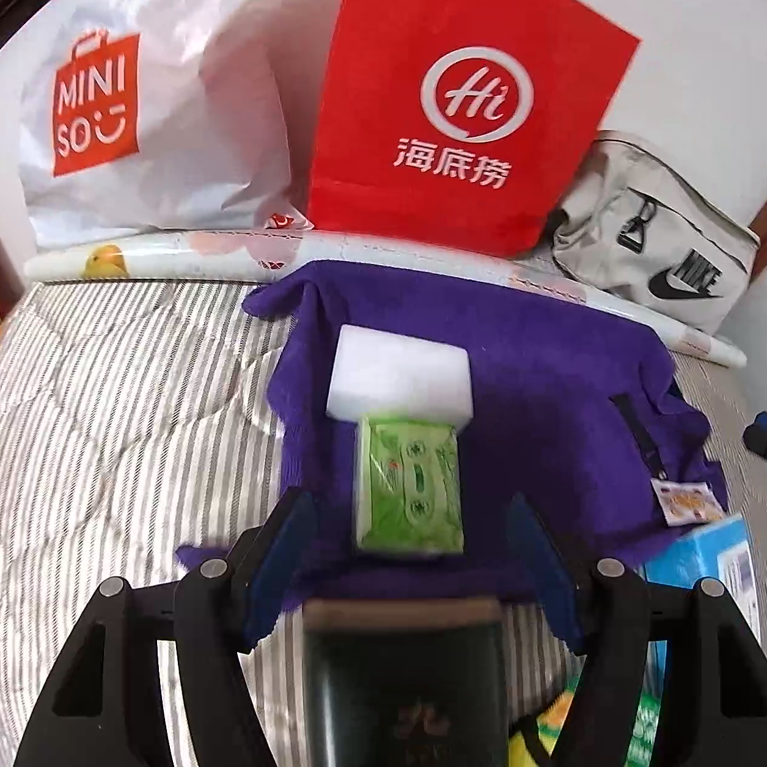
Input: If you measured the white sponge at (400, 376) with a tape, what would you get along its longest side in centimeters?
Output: Around 8.0 centimeters, longest side.
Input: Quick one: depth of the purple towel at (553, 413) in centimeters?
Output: It's about 26.8 centimeters away.
